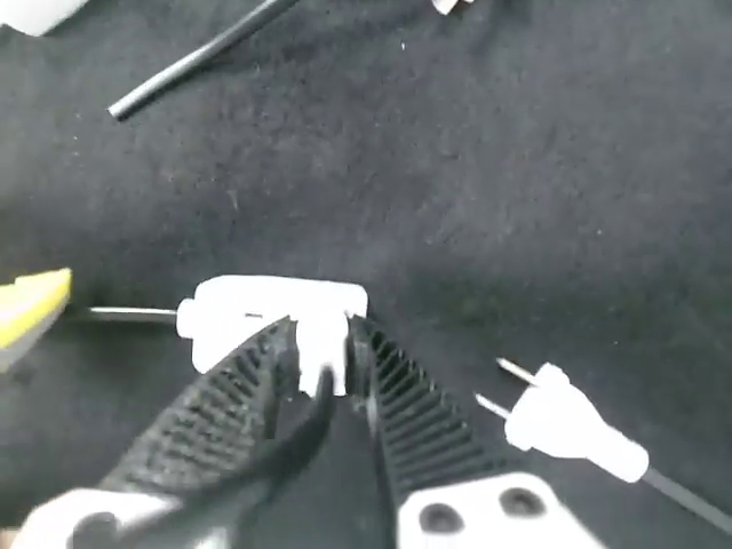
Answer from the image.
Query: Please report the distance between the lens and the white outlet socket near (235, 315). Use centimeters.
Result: approximately 15.1 cm
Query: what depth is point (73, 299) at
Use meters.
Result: approximately 0.176 m
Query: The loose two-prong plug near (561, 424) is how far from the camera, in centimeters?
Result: approximately 15.3 cm
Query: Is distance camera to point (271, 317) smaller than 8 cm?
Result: nope
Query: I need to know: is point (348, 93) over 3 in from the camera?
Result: yep
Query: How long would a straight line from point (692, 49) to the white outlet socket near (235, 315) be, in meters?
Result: approximately 0.144 m
